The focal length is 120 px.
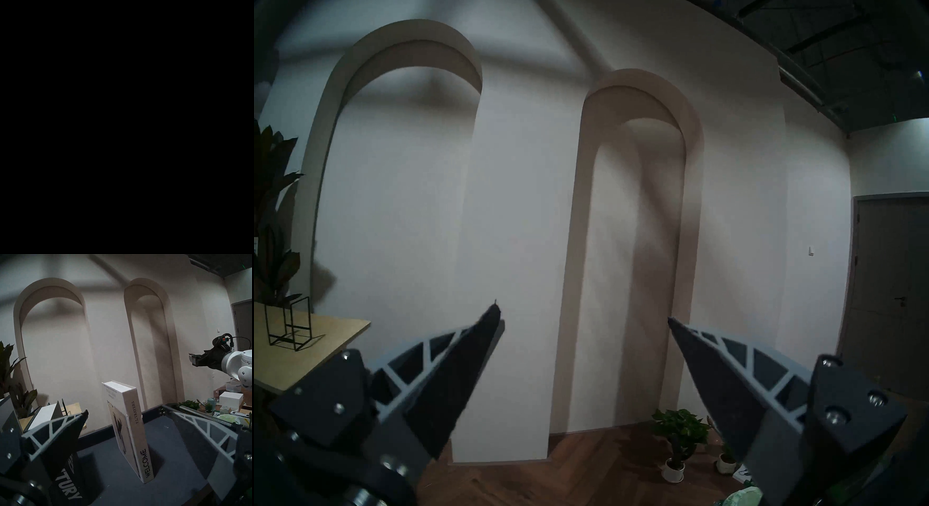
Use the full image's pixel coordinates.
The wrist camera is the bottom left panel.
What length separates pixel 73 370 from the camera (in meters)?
1.51

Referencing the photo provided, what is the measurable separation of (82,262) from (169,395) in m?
2.32

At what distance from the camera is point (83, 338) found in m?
1.51

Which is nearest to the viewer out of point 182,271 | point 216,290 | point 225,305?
point 182,271

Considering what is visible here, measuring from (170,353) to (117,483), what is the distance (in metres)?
2.07

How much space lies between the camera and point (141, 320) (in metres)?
1.80

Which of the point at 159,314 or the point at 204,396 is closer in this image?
the point at 159,314

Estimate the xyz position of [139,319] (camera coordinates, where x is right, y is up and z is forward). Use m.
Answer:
(0.202, 0.907, 1.797)

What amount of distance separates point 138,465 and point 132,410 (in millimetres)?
135

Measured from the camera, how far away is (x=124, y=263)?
143.8cm

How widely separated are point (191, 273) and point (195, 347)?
1475 mm

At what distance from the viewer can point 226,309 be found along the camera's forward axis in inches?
105.98

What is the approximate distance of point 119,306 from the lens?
58.17 inches

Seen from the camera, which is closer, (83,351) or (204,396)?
(83,351)

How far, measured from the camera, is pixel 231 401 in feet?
4.92

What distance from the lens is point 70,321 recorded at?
1.44 meters

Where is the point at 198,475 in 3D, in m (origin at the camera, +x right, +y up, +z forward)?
(0.173, -0.231, 0.251)
